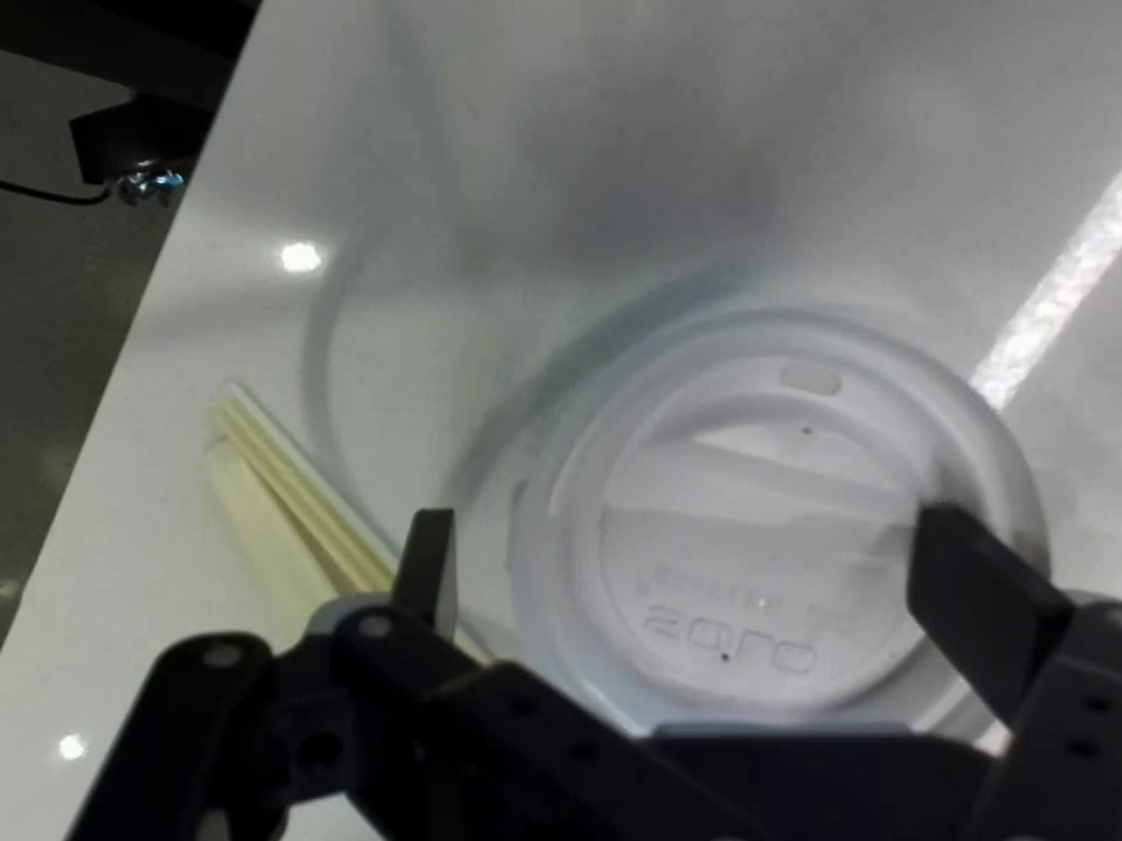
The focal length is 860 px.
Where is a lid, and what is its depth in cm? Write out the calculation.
Location: (743, 468)
Endpoints: (514, 520), (1041, 520)
Apparent span = 1041 - 514 = 527 px
Real span ≈ 9.9 cm
Distance from the camera = focal length * real span / apparent span = 860 * 9.9 / 527 = 16.2 cm
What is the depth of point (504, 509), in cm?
18.0
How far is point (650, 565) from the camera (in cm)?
17.4
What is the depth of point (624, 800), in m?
0.075
